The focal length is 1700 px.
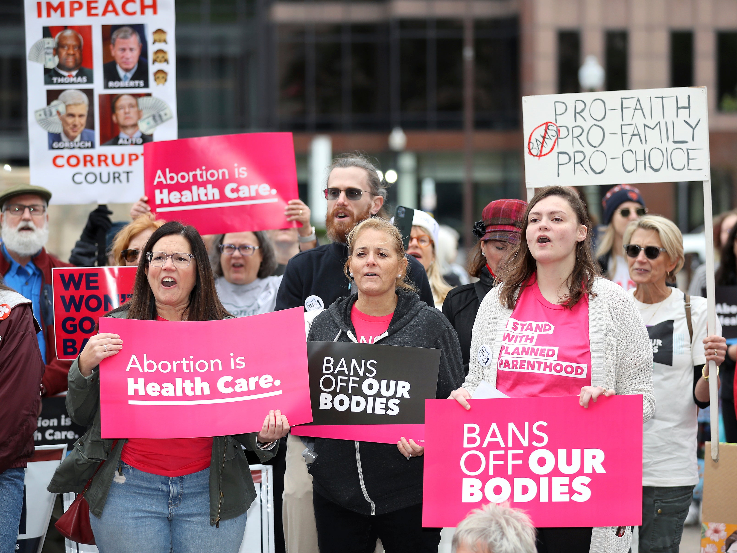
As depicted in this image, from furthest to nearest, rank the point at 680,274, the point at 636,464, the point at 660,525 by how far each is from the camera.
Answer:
the point at 680,274, the point at 660,525, the point at 636,464

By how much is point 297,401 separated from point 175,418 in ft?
1.80

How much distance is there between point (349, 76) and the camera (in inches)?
2795

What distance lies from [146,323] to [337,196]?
2.55 m

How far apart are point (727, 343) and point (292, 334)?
6473 mm

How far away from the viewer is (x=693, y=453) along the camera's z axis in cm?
923

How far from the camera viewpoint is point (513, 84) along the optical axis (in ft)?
235

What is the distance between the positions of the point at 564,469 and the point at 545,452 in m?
0.10

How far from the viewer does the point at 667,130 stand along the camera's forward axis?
944 cm

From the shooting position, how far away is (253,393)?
7496 millimetres

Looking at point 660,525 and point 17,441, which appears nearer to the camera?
point 17,441

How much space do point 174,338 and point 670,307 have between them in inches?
132

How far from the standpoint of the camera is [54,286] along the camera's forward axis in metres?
9.95

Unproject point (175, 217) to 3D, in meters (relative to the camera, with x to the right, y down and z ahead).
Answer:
(-1.27, -0.39, 11.18)

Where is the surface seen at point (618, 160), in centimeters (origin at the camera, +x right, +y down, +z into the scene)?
(142, -65, 960)

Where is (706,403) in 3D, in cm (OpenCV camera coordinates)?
(185, 69, 926)

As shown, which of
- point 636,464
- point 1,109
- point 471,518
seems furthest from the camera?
point 1,109

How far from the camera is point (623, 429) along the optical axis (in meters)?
6.82

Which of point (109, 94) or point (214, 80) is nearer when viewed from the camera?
point (109, 94)

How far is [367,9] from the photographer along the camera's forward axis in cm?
7188

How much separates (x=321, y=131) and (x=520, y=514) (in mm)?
66031

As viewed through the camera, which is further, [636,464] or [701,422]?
[701,422]

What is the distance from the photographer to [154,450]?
7.27 m
